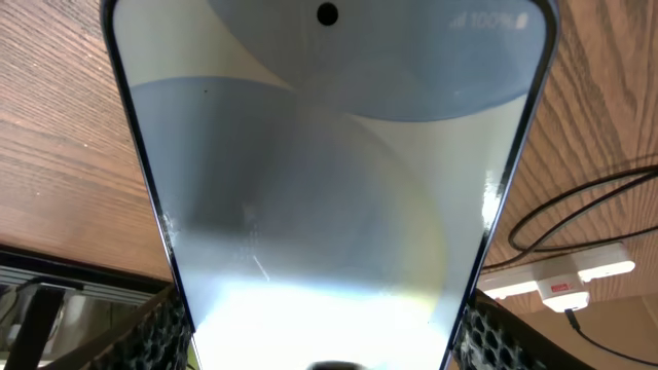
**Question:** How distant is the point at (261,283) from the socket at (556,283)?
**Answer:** about 448 millimeters

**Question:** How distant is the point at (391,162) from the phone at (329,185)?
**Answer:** about 14 millimeters

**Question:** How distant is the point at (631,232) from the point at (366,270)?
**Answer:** about 444 millimeters

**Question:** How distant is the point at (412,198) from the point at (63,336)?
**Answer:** about 473 millimeters

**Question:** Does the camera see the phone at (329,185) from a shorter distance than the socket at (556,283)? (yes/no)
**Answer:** yes

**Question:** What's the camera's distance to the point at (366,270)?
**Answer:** about 86 millimeters

